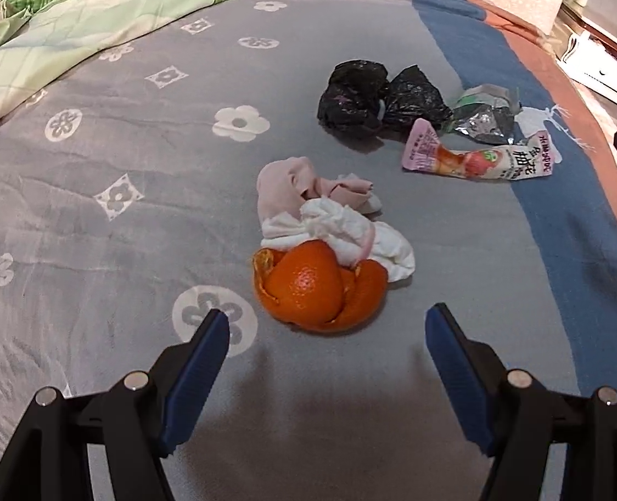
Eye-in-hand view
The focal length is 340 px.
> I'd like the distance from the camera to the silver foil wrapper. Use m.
Roughly 0.251 metres
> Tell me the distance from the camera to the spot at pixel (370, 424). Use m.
Roughly 0.153 metres
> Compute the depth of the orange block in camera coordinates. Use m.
I can't spot any orange block.
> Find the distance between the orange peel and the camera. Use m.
Roughly 0.158 metres
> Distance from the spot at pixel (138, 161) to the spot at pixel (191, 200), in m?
Roughly 0.066 metres
